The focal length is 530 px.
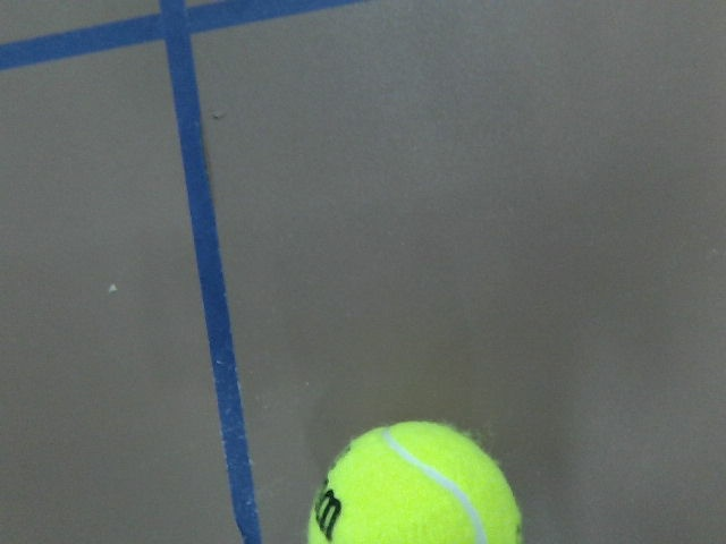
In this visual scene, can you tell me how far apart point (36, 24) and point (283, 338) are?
15.8 cm

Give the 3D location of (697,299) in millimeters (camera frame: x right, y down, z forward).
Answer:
(122, 10, 191)

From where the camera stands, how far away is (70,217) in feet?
0.690

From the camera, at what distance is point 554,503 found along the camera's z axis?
20.0cm

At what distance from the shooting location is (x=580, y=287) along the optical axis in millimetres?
194

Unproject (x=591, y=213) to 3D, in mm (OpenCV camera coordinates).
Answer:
(84, -21, 192)

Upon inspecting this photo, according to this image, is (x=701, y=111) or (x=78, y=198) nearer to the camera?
(x=701, y=111)

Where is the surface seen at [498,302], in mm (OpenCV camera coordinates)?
(51, 11, 197)

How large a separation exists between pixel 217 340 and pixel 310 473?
0.064 meters

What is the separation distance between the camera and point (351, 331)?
0.202 m

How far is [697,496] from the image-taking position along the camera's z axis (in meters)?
0.196

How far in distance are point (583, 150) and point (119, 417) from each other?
0.208 meters

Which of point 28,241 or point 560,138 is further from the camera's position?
point 28,241

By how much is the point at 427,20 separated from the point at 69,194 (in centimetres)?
15.4

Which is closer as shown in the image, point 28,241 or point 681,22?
point 681,22

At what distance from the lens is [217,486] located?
0.695ft

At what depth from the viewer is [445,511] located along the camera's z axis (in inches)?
5.82

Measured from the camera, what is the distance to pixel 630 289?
192 mm

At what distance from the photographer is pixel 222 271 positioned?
206 mm

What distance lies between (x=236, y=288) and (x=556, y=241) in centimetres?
12.3

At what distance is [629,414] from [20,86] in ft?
0.879
